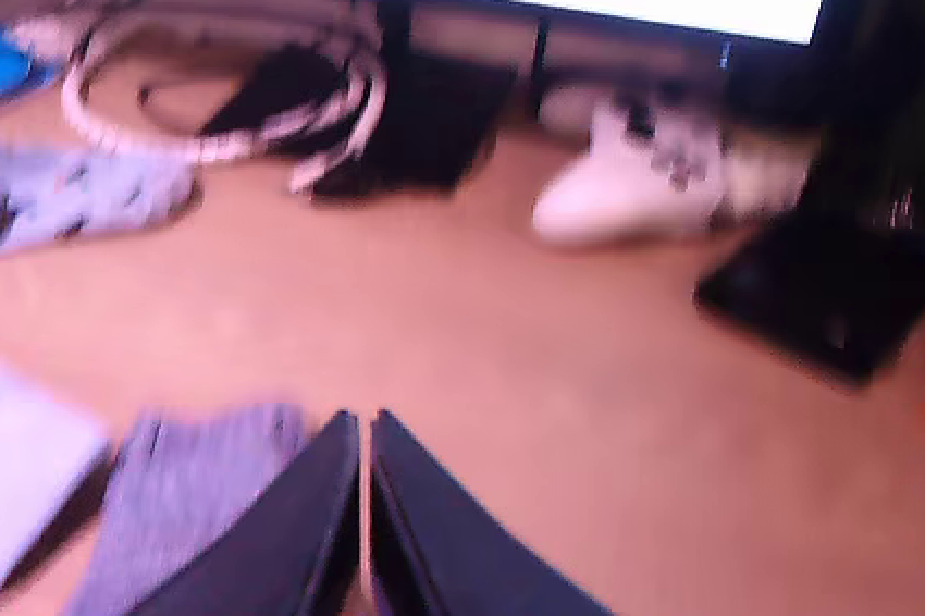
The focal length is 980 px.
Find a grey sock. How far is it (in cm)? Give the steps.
Position in the image: (186, 479)
Edge pixels: (65, 608), (244, 409)
Size in pixels = √((244 − 65)² + (608 − 409)²) = 268 px
Physical size ≈ 10.3 cm
Distance = focal length × physical size / size in pixels = 980 × 10.3 / 268 = 37.7 cm
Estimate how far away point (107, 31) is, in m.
0.76
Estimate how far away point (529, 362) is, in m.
0.49
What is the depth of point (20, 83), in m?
0.70
